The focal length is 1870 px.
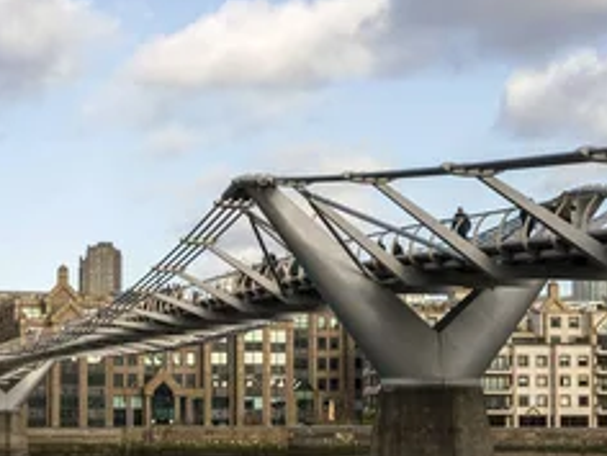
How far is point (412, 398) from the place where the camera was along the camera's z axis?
5097 cm

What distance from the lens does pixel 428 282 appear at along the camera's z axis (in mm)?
50532

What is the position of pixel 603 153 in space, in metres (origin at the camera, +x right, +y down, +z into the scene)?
(6.31, -1.56, 40.24)

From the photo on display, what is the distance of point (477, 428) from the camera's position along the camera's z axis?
168ft

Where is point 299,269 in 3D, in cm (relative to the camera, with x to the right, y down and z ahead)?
(-13, 136, 6201)

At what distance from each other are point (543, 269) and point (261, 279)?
18019 mm

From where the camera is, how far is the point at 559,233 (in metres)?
43.2

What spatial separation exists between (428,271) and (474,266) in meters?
2.17

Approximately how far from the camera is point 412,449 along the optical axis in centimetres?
5097

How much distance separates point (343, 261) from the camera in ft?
172

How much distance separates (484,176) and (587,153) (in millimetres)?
4843

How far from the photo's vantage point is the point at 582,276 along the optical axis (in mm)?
44541

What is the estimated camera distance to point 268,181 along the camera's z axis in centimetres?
5368

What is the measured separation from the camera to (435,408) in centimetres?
5085

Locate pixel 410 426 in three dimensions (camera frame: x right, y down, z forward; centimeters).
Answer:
(289, 538, 5093)

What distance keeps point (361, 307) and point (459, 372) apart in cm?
320
